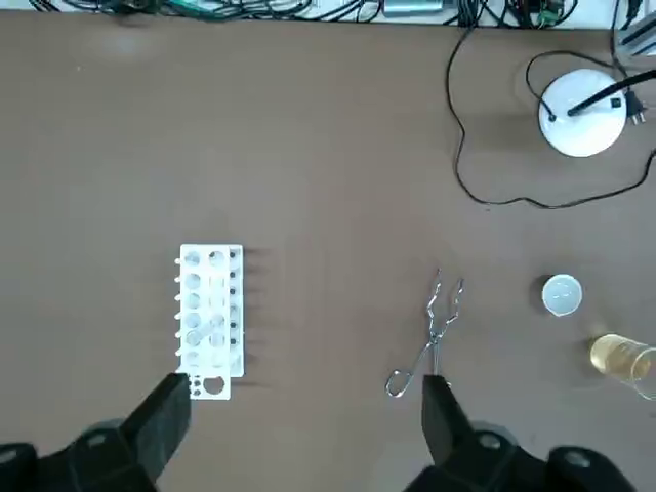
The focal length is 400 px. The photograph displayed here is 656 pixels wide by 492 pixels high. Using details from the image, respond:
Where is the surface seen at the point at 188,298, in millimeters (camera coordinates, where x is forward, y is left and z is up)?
(566, 202, -67)

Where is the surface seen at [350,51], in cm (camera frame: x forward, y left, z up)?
(64.6, -3.3, 32.6)

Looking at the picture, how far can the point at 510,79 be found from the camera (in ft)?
2.130

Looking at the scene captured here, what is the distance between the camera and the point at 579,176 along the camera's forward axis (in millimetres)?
657

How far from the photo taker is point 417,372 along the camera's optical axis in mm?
669

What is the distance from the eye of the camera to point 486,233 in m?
0.660

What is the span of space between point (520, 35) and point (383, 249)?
416mm

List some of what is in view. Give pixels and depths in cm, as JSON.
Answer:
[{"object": "white plastic test-tube rack", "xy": [211, 321], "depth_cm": 56.5}]

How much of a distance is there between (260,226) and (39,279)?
381 mm

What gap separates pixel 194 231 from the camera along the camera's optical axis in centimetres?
65.6

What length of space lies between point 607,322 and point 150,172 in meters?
0.806

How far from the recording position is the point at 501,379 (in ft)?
2.203

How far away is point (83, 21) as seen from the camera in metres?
0.641

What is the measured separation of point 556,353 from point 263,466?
21.01 inches

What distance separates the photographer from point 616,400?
67.5cm
